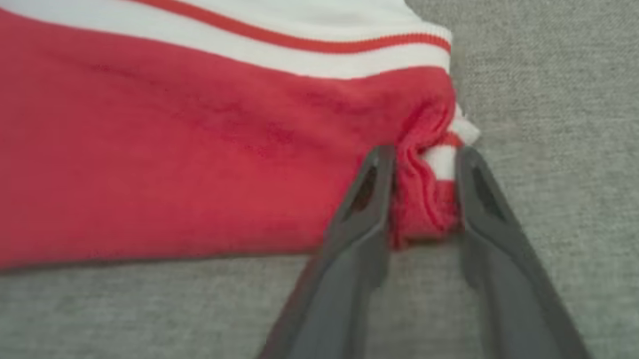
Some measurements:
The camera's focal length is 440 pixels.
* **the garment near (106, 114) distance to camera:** 11 cm
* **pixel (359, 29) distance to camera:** 11 cm
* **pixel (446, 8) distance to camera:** 12 cm
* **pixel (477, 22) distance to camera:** 12 cm
